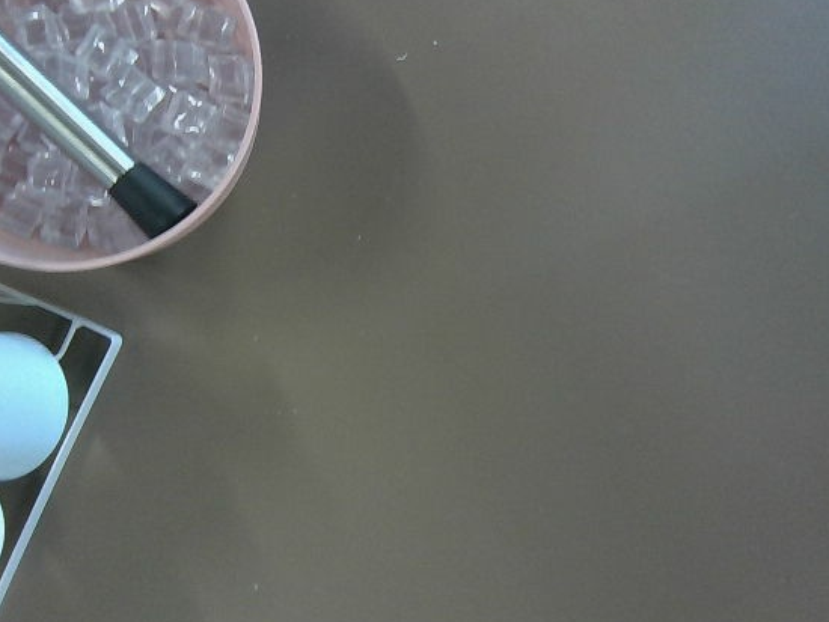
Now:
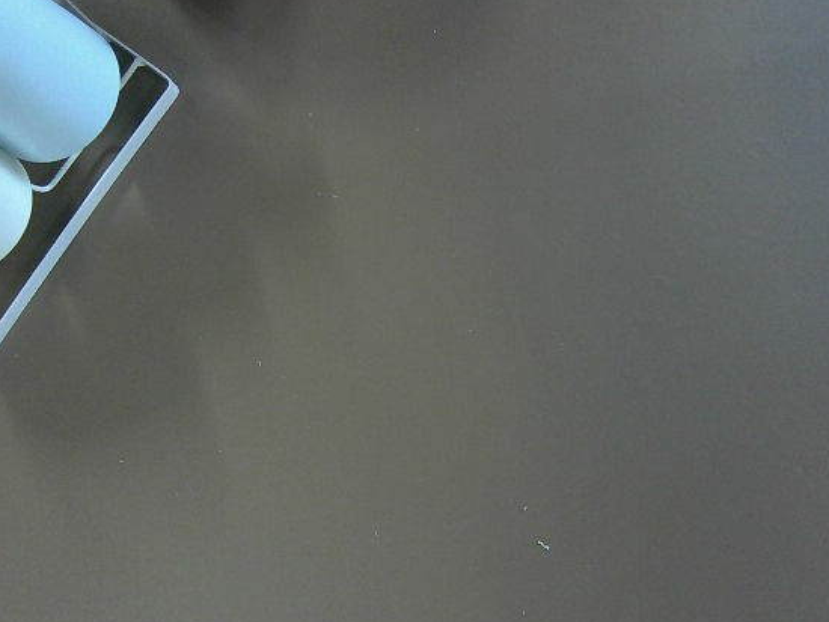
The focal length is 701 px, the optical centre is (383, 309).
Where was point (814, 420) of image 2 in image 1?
[780, 536]
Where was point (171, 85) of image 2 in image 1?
[113, 339]
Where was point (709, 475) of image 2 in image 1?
[694, 607]
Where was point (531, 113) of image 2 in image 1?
[463, 298]
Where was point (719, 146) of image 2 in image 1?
[644, 296]
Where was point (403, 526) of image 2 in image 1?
out of view
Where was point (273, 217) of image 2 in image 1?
[238, 444]
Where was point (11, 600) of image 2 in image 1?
out of view
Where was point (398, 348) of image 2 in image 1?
[383, 547]
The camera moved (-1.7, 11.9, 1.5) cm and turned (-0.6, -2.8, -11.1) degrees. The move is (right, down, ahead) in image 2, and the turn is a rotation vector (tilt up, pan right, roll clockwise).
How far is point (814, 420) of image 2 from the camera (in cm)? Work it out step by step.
Match in image 1: (780, 536)
Lens distortion: small
With the camera's turn undone = (780, 536) rotated by (0.6, 2.8, 11.1) degrees = (772, 611)
Parallax in y = 611 − 420 = 191 px
Pixels from centre = 611 − 309 = 302 px
Depth = (focal length × move down − pixels from centre × move ahead) ÷ parallax = (701 × 11.9 − 302 × 1.5) ÷ 191 = (8341.9 − 453) ÷ 191 = 7888.9 ÷ 191 = 41.3 cm
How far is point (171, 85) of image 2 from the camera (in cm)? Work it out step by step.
Match in image 1: (113, 339)
Lens distortion: small
With the camera's turn undone = (113, 339) rotated by (0.6, 2.8, 11.1) degrees = (151, 283)
Parallax in y = 283 − 85 = 198 px
Pixels from centre = 283 − 309 = -26 px
Depth = (focal length × move down − pixels from centre × move ahead) ÷ parallax = (701 × 11.9 − (-26) × 1.5) ÷ 198 = (8341.9 − (-39)) ÷ 198 = 8380.9 ÷ 198 = 42.3 cm
